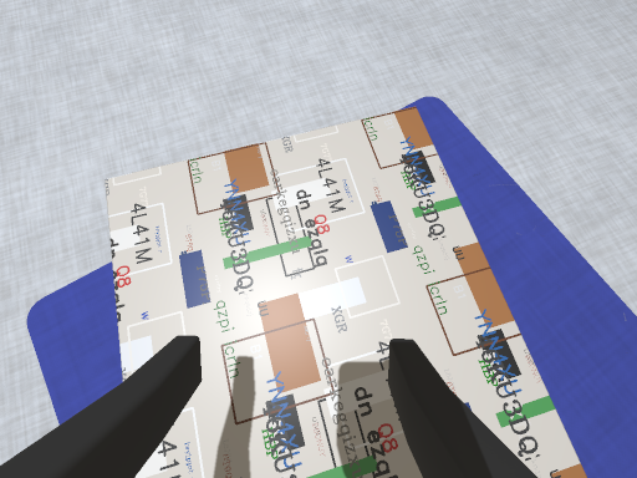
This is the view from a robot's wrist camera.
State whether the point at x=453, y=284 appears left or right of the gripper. right
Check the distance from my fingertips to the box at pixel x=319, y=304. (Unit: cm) 6.8
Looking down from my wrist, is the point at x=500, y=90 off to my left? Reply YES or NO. NO.
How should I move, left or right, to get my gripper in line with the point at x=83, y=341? left
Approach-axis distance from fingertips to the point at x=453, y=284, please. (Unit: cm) 7.5
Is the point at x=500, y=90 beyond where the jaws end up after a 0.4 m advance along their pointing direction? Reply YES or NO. NO.
